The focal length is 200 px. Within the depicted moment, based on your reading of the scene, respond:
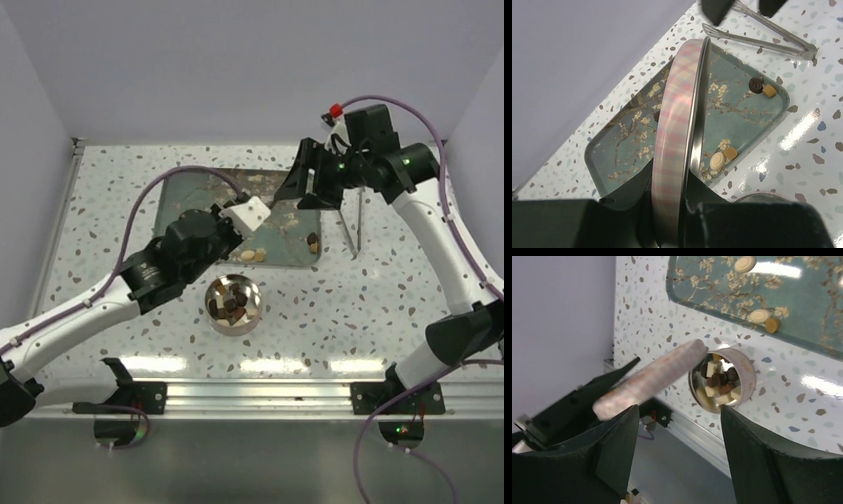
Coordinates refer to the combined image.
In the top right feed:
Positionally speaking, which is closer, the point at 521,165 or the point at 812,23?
the point at 812,23

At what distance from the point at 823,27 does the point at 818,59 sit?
0.081 meters

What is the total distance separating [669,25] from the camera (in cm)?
61.5

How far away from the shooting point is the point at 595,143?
21.70 inches

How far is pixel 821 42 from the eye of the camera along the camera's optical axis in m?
0.405

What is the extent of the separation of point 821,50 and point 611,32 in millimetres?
501

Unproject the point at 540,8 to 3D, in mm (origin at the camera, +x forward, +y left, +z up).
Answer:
(423, 298, 248)

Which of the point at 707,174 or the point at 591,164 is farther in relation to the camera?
the point at 591,164

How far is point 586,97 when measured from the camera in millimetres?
609

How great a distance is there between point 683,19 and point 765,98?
36.6 cm

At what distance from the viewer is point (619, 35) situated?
0.557 m

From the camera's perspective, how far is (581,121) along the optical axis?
0.622m

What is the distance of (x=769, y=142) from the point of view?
0.377m

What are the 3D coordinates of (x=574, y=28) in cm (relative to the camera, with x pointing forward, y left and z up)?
(48.2, 25.7, 23.4)

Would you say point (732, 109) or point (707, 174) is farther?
point (732, 109)

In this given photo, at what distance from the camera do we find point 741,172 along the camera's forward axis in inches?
14.91

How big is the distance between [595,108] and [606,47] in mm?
184
